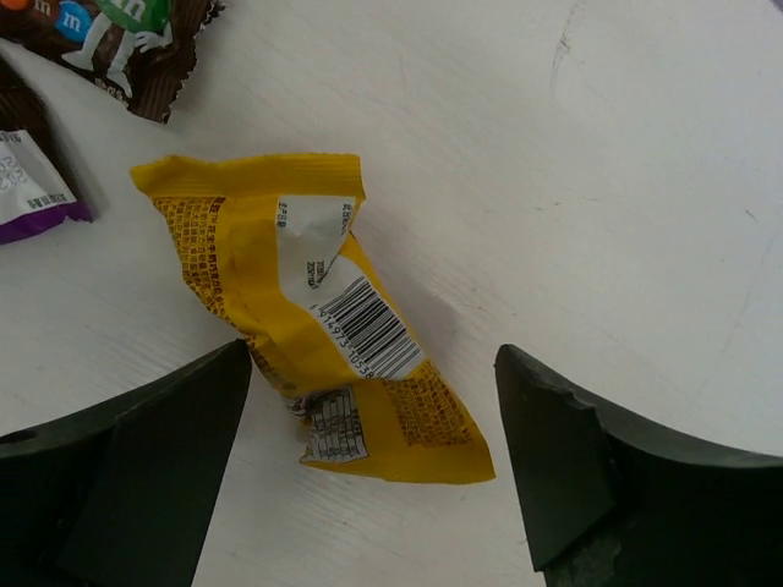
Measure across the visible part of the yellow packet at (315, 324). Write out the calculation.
Physical size ≈ 10.4 cm
Edges: (241, 159), (385, 480)
Size in pixels = √((385 - 241)² + (480 - 159)²) = 352 px
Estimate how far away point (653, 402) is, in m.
0.192
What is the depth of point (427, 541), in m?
0.182
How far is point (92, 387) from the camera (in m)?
0.151
